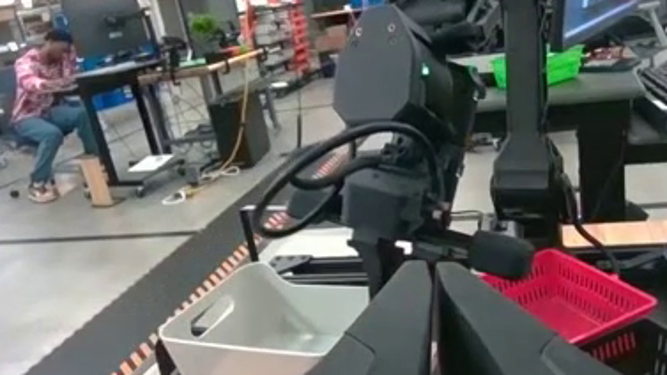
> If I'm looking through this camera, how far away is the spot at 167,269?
3.02 metres
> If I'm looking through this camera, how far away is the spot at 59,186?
4.83 metres
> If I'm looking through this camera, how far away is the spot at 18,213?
4.44 metres
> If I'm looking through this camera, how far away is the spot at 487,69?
1.10 metres
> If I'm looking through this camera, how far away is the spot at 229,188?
4.03 metres
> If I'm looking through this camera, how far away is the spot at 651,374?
0.48 metres
